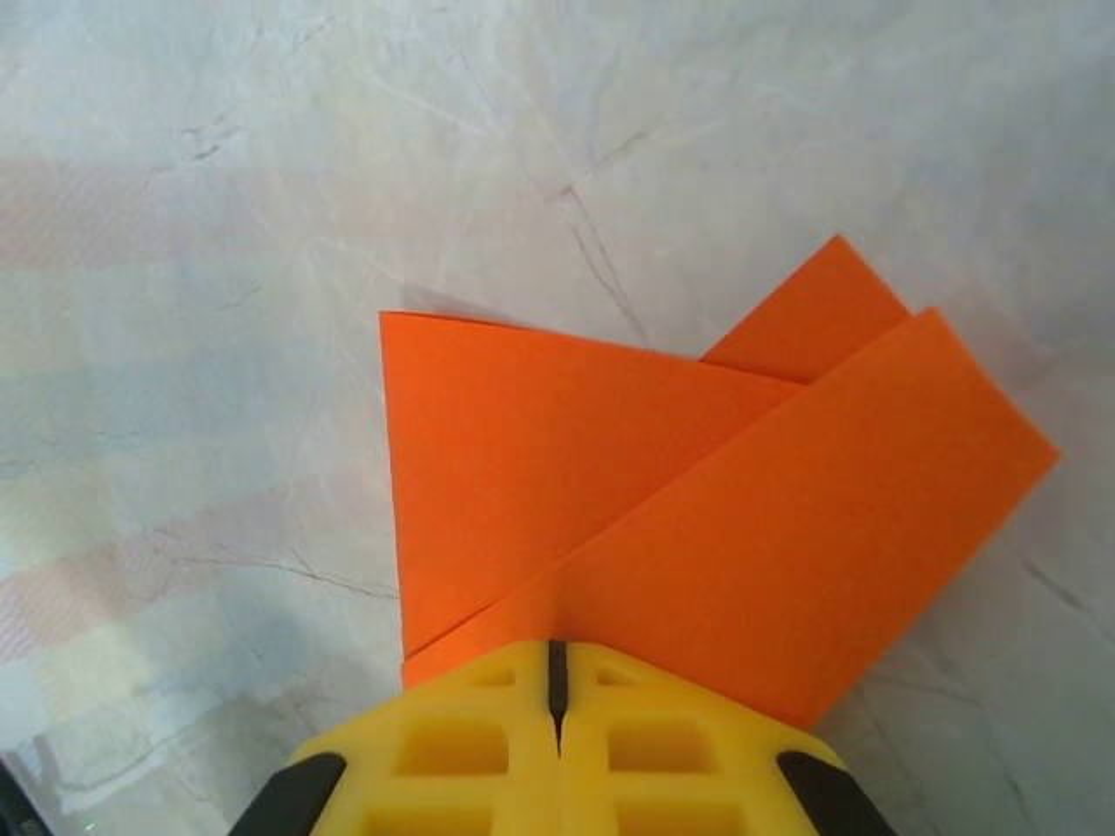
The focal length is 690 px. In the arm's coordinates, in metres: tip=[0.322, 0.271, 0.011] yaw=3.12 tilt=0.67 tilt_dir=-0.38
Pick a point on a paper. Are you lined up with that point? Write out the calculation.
Paper: pixel (629, 500)
Spot straight below the gripper: (570, 670)
Gap right in the picture ≈ 0.011 m
Gap up in the picture ≈ 0.028 m
Picture right, in the arm's axes = (cos(yaw), sin(yaw)) = (cos(3.12), sin(3.12)) = (-1.000, 0.022)
Picture up, in the arm's axes = (-sin(yaw), cos(yaw)) = (-0.022, -1.000)
Move = gap right · picture right + gap up · picture up = 0.011 · (-1.000, 0.022) + 0.028 · (-0.022, -1.000) = (-0.012, -0.028) m
New position = tip + move = (0.322, 0.271) + (-0.012, -0.028) = (0.310, 0.243) m
Length of the move = √((-0.012)² + (-0.028)²) = 0.030 m
Lined up (within 0.02 m)? 0.030 ≥ 0.02, so no
